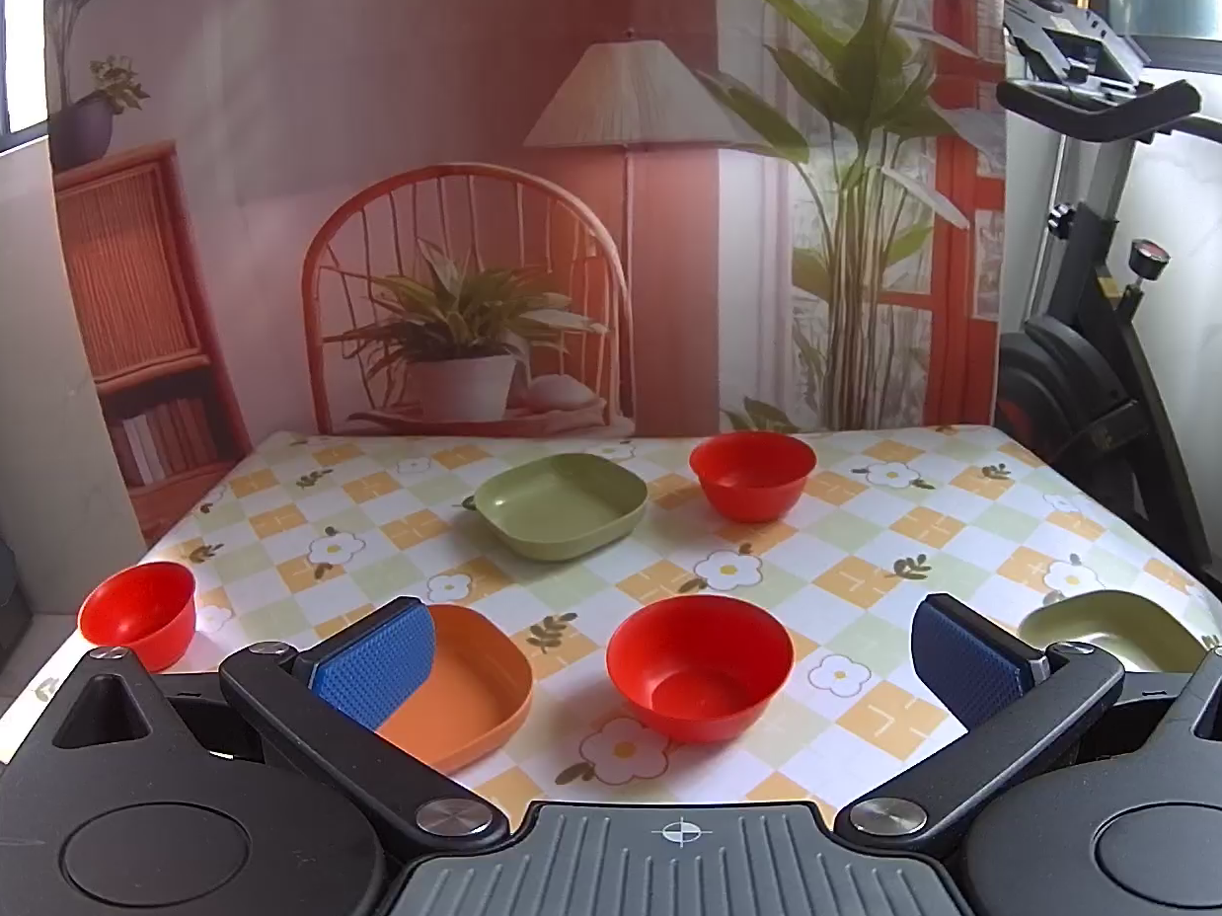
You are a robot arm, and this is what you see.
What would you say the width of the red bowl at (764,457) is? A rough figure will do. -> 10 cm.
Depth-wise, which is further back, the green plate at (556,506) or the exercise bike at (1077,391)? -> The exercise bike.
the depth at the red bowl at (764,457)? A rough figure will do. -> 73 cm.
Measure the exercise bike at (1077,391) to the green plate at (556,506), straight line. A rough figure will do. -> 72 cm.
